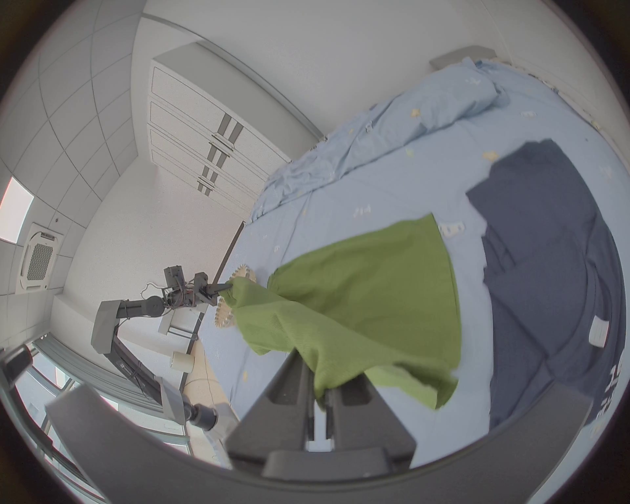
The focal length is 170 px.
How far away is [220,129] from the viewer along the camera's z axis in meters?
1.099

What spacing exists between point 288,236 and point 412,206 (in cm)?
46.5

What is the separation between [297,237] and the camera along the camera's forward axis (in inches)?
24.16

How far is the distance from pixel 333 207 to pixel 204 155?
168.1cm

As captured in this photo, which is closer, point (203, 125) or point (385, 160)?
point (385, 160)

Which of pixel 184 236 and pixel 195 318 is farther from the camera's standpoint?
pixel 195 318

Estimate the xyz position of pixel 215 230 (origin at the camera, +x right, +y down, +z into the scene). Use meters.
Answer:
(-1.552, -0.346, 2.440)

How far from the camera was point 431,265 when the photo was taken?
0.242 metres

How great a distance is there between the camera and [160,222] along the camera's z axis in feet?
6.752

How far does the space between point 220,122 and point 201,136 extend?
321 mm

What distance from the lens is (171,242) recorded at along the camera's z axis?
87.25 inches

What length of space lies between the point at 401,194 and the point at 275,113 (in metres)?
1.452

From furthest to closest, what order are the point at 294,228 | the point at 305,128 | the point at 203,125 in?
the point at 305,128 → the point at 203,125 → the point at 294,228

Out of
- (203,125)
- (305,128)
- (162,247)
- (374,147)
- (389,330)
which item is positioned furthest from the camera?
(162,247)

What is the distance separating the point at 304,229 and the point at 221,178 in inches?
65.81

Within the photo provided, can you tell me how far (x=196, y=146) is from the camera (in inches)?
51.03

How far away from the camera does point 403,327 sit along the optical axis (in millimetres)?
229

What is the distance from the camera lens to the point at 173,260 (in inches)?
90.93

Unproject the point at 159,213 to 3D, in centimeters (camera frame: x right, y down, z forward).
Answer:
(-236.8, -59.9, 201.1)

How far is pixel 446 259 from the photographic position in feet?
0.748

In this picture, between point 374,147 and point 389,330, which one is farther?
point 374,147

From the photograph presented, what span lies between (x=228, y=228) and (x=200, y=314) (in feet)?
6.389

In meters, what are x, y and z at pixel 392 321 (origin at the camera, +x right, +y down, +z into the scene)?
(0.126, 0.110, 0.245)
